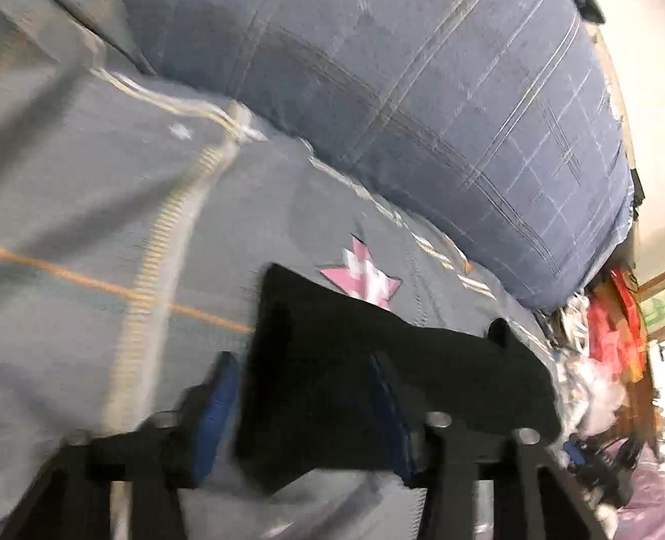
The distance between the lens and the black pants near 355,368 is 16.4 centimeters.
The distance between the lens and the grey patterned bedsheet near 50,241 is 9.7 centimeters.
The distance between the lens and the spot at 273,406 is 13.8 centimeters.
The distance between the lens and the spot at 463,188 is 39.5 centimeters.
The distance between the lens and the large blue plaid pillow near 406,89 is 28.4 centimeters.
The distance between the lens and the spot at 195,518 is 8.5 centimeters.
